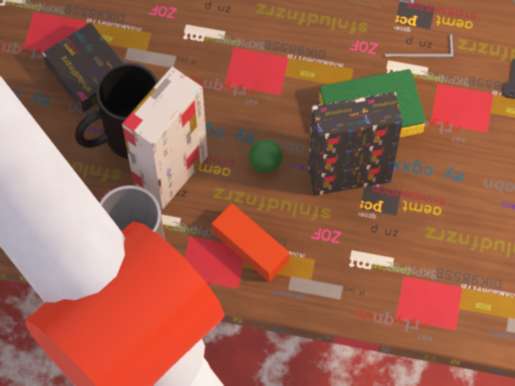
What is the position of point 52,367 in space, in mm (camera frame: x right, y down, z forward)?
(-352, 301, 2686)

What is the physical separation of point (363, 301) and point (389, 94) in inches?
9.70

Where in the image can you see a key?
(510,84)

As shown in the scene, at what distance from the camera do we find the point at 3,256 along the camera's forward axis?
1.794 metres

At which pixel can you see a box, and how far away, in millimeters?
(166, 136), 1671 millimeters

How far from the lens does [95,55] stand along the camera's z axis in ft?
6.105

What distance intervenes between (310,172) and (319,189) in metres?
0.026

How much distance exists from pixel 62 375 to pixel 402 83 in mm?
1074

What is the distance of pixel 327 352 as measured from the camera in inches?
106.10

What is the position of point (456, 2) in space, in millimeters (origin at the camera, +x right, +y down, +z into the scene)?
(245, -235, 1921)

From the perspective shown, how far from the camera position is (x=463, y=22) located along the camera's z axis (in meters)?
1.910

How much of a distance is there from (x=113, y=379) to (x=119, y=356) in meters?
0.019

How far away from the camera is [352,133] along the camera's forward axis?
1676mm

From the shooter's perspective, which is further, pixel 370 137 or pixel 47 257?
pixel 370 137

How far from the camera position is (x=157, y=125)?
1656mm

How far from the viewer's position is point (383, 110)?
167.9cm

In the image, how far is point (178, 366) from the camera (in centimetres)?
127.2

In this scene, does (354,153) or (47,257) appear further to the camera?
(354,153)

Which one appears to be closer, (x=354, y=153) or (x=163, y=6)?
(x=354, y=153)
